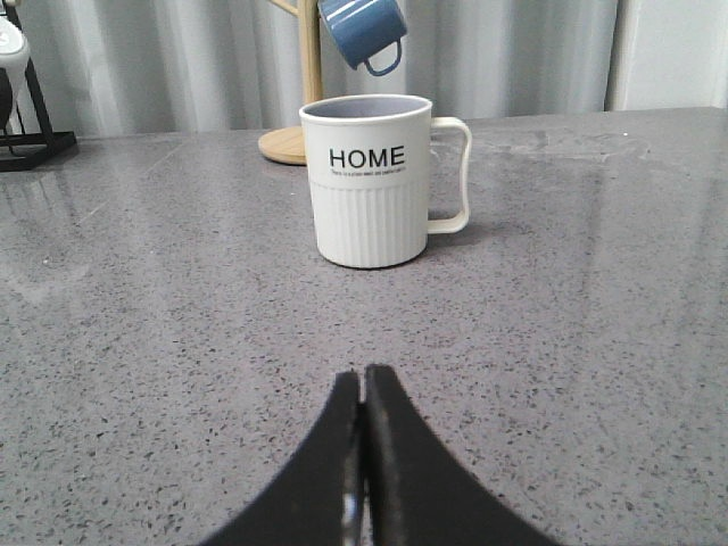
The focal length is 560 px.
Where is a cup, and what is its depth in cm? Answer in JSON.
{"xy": [367, 141], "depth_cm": 32.0}
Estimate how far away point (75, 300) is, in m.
0.339
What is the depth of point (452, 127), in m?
0.348
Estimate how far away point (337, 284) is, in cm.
34.2
